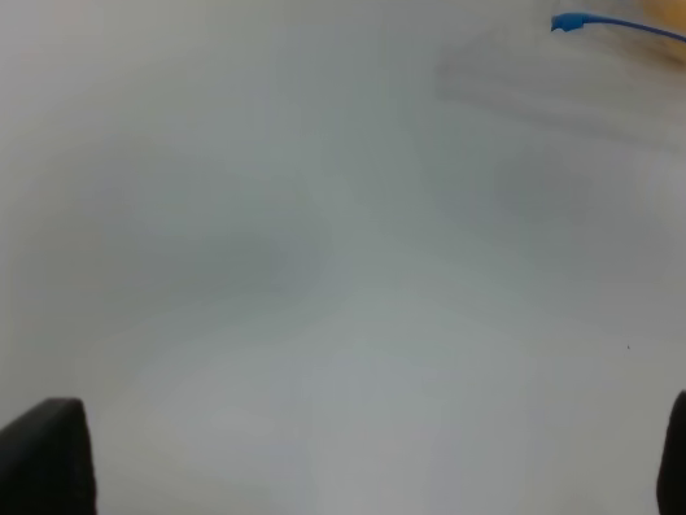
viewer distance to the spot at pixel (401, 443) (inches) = 14
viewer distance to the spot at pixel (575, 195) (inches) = 18
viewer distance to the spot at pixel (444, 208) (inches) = 17
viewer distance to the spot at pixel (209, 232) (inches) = 17
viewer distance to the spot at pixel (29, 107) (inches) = 19
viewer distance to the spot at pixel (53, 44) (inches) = 20
